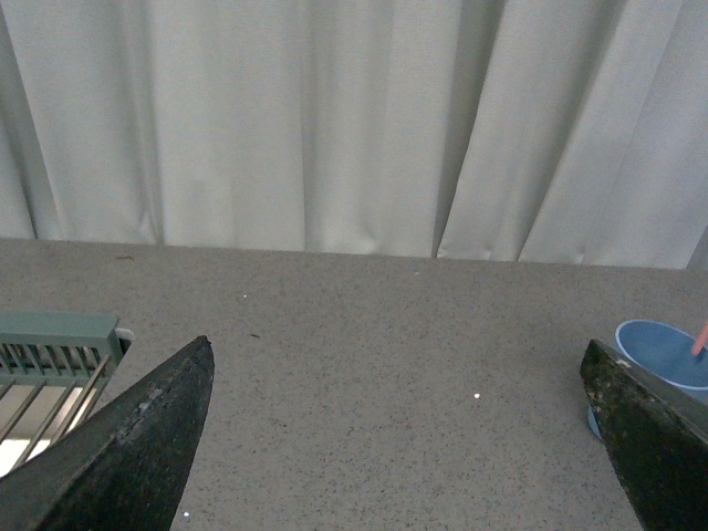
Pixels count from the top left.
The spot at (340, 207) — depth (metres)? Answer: 0.623 metres
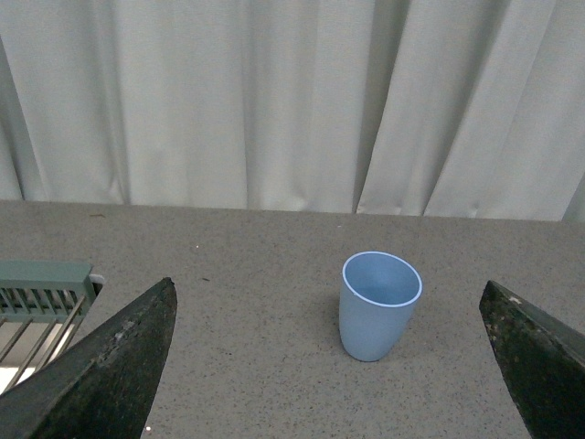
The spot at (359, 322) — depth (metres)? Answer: 0.358 metres
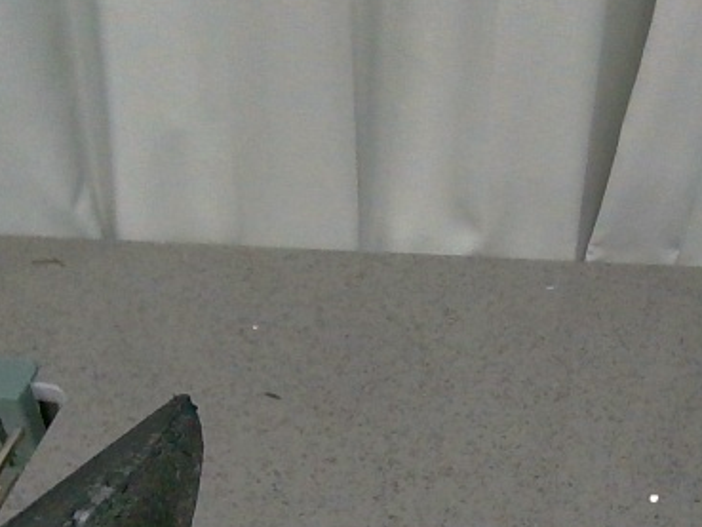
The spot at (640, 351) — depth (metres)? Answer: 0.544 metres
